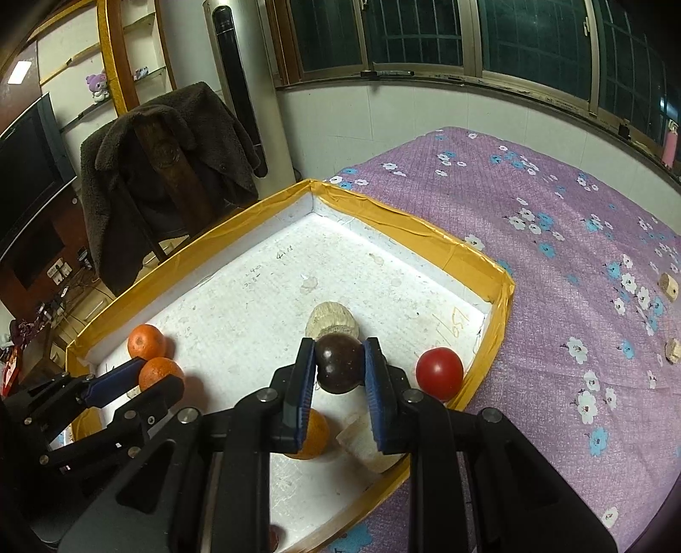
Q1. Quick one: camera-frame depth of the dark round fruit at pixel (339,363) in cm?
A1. The camera is 10.7 cm from the dark round fruit at pixel (339,363).

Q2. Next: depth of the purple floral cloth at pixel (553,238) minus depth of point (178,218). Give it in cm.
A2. -51.9 cm, approximately.

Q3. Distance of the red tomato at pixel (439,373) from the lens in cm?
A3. It's roughly 12.7 cm from the lens.

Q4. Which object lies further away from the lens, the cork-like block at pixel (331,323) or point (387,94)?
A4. I'd go with point (387,94).

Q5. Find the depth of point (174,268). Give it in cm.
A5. I'd say 19.3 cm.

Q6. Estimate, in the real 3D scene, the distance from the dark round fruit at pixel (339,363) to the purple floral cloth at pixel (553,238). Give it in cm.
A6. 28.1 cm

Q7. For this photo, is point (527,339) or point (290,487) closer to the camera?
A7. Point (290,487) sits closer.

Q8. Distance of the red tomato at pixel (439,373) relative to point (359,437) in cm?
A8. My estimate is 5.4 cm.

